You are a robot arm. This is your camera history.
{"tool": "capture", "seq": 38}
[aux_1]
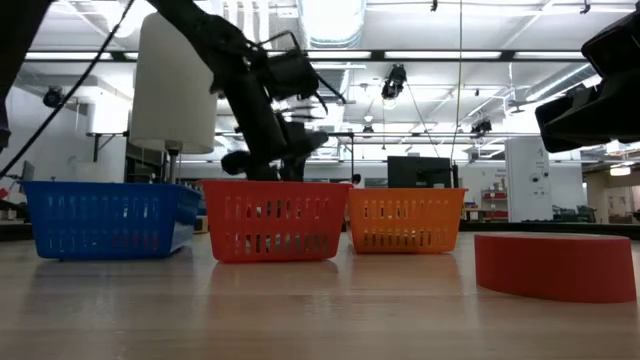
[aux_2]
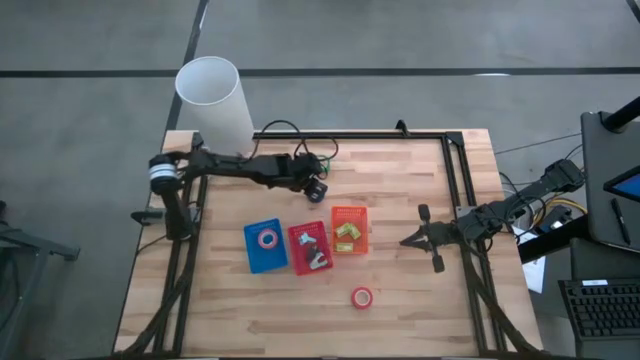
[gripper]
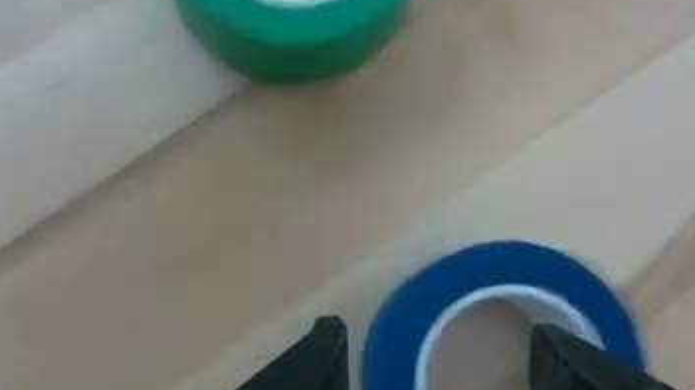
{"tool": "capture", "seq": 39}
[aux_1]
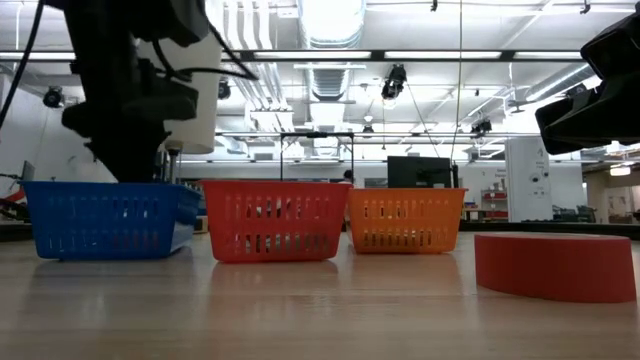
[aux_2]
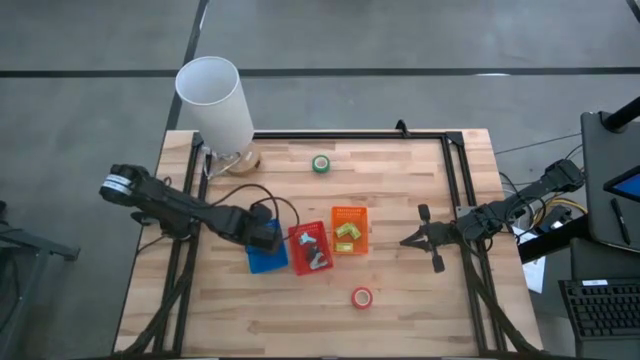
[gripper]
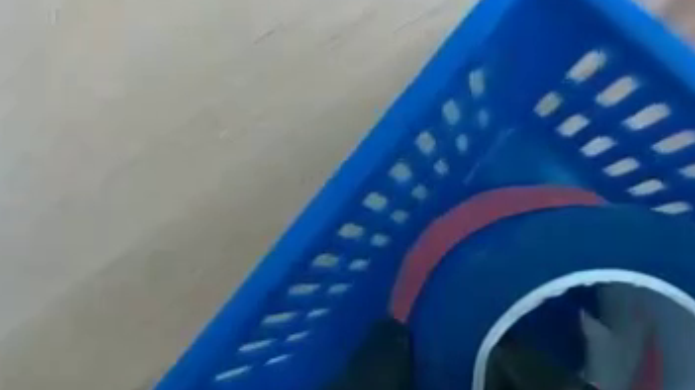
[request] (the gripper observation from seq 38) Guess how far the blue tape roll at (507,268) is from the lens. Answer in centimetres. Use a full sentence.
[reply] The estimated depth of the blue tape roll at (507,268) from the camera is 15.9cm.
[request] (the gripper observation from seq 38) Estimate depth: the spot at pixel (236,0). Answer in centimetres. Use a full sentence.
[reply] The image puts the spot at pixel (236,0) at a depth of 16.0cm.
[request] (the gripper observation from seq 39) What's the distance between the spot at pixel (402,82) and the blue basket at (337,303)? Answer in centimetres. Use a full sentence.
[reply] From the spot at pixel (402,82) to the blue basket at (337,303) it is 6.6cm.
